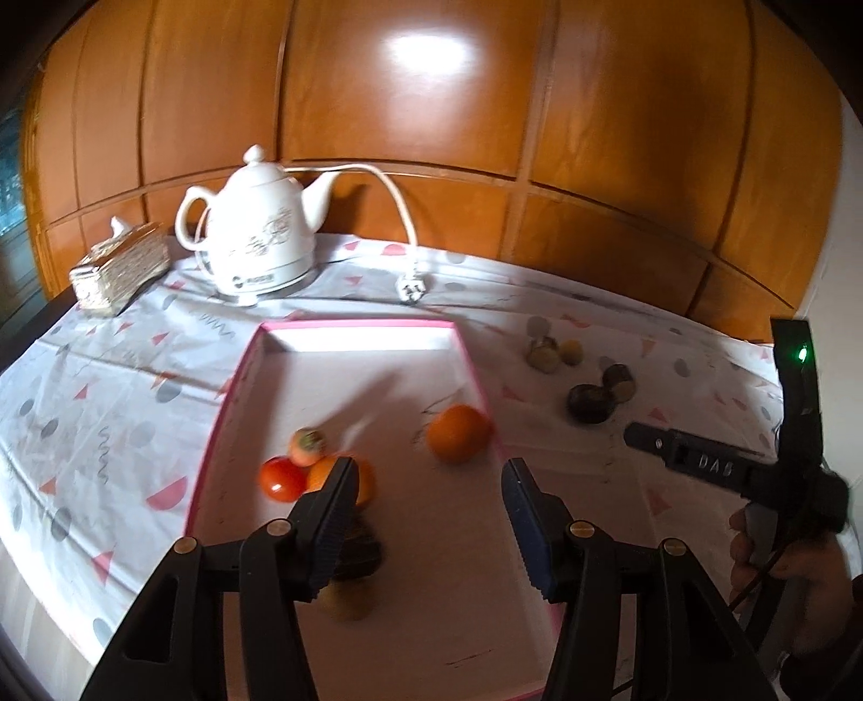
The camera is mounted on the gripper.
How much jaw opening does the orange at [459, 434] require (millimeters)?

Maybe 45 mm.

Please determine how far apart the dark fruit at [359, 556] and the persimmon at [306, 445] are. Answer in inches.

It comes to 2.6 in.

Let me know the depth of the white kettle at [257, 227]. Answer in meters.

0.318 m.

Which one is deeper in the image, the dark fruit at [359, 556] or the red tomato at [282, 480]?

The red tomato, by depth.

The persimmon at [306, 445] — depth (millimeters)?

Looks like 169 mm.

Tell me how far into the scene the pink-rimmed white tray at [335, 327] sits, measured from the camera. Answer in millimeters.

294 mm from the camera.

